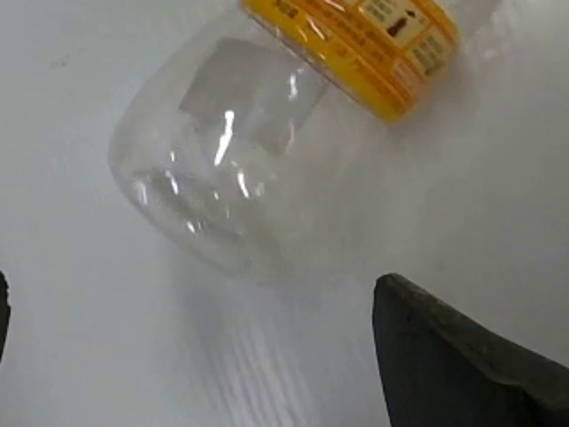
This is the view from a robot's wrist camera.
Query: Estimate the left/right move needed to align the gripper with the bottle near <243, 146>.
Result: Just about 1.5 centimeters to the right.
Query: Give me the depth of the bottle near <243, 146>.
Result: It's about 23.0 centimeters away.
